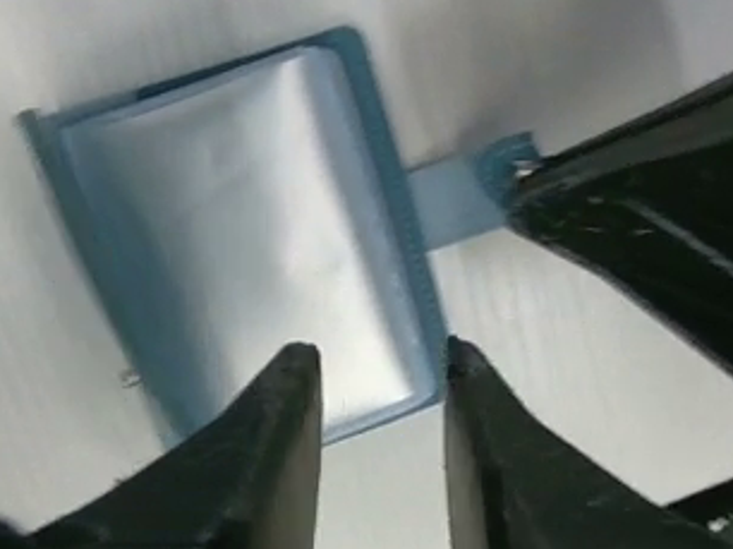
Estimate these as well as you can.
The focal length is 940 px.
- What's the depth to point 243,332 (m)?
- About 0.244 metres.
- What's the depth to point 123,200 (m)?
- About 0.229 metres.
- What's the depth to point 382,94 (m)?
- About 0.239 metres.
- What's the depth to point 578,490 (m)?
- About 0.087 metres.
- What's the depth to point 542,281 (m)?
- About 0.262 metres.
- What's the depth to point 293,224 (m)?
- About 0.241 metres.
